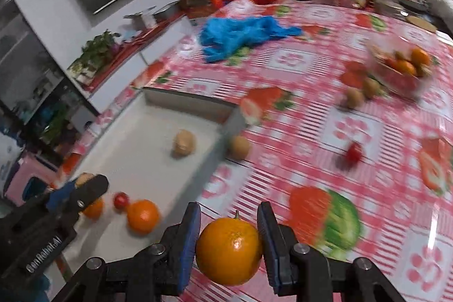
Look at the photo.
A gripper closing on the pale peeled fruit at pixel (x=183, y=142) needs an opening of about 0.026 m.
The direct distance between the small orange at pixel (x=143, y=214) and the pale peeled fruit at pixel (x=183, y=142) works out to 0.098 m.
